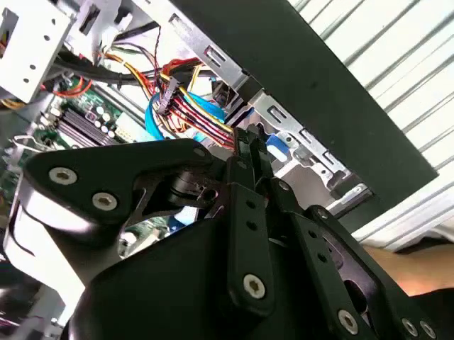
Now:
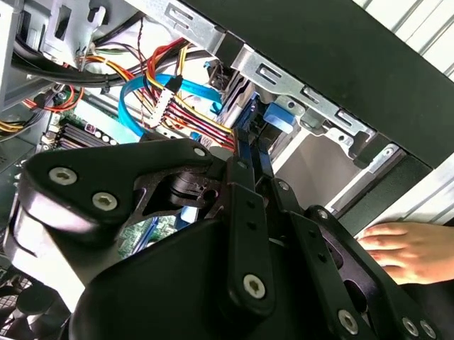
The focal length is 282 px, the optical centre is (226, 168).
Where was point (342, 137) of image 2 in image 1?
[324, 171]
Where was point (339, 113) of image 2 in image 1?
[326, 154]
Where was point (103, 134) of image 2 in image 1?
[102, 125]
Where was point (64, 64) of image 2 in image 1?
[79, 55]
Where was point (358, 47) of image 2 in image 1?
[349, 108]
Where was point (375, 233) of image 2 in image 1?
hidden
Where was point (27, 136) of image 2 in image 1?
[23, 112]
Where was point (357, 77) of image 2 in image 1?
[345, 129]
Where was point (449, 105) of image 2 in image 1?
[408, 162]
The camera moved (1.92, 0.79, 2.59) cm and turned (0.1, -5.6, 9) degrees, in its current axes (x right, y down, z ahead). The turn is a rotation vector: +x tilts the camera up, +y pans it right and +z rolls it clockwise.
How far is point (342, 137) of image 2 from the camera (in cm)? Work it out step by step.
In image 1: (324, 171)
Lens distortion: small
Corrected for the turn = (324, 171) rotated by (-0.1, 5.6, -9) degrees = (355, 153)
Disparity in y = 153 - 137 = 16 px
Pixels from centre = 153 - 168 = -15 px
Depth = (focal length * move down - pixels from centre * move ahead) / disparity = (282 * 0.79 - (-15) * 2.59) / 16 = (222.78 - (-38.85)) / 16 = 261.63 / 16 = 16.4 cm
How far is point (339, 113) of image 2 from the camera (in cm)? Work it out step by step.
In image 1: (326, 154)
Lens distortion: small
Corrected for the turn = (326, 154) rotated by (-0.1, 5.6, -9) degrees = (355, 136)
Disparity in y = 136 - 113 = 23 px
Pixels from centre = 136 - 168 = -32 px
Depth = (focal length * move down - pixels from centre * move ahead) / disparity = (282 * 0.79 - (-32) * 2.59) / 23 = (222.78 - (-82.88)) / 23 = 305.66 / 23 = 13.3 cm
